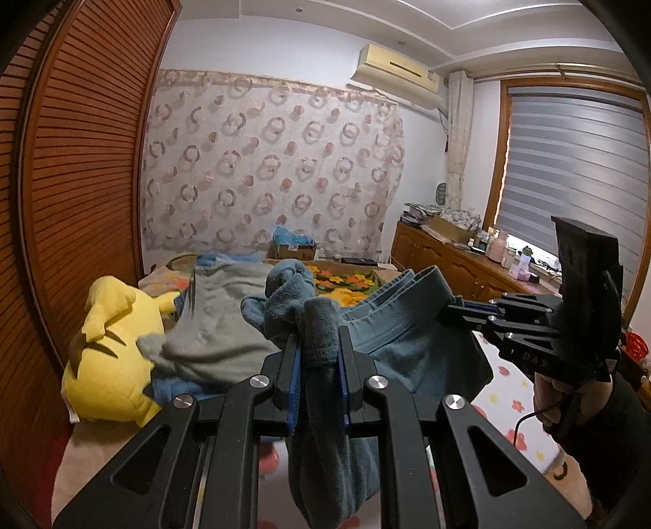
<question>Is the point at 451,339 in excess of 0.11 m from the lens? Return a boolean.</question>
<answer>True</answer>
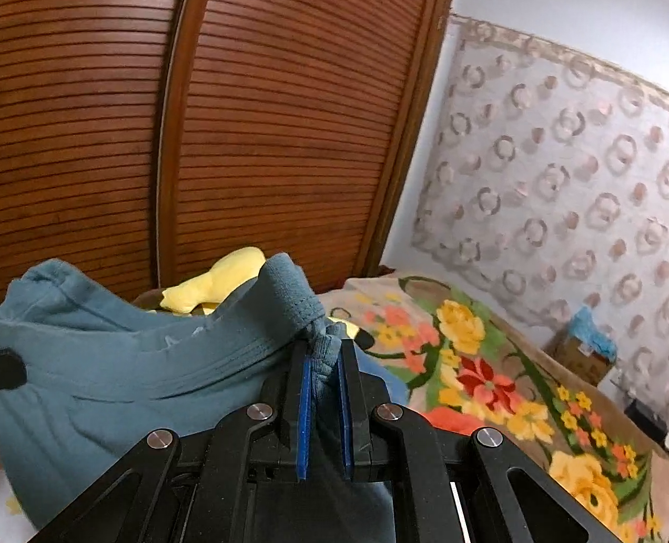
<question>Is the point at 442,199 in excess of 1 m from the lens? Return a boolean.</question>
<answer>True</answer>
